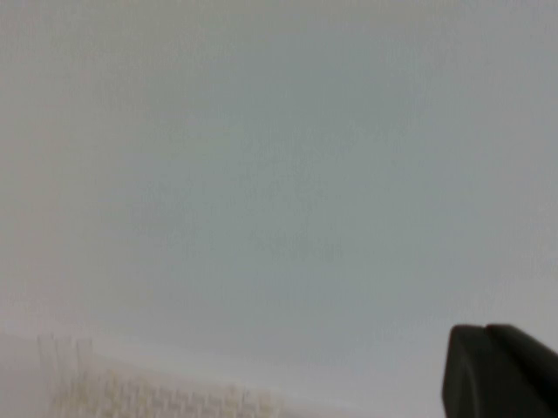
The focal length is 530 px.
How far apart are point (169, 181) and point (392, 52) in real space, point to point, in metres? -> It comes to 0.255 metres.
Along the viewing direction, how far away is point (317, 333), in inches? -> It's roughly 22.4 inches from the lens.
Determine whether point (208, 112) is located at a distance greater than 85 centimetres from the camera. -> no
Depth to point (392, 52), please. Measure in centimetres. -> Point (392, 52) sits about 47.0 centimetres away.
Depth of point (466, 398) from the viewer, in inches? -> Looks like 3.9 inches.
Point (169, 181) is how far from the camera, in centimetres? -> Around 55.3 centimetres.
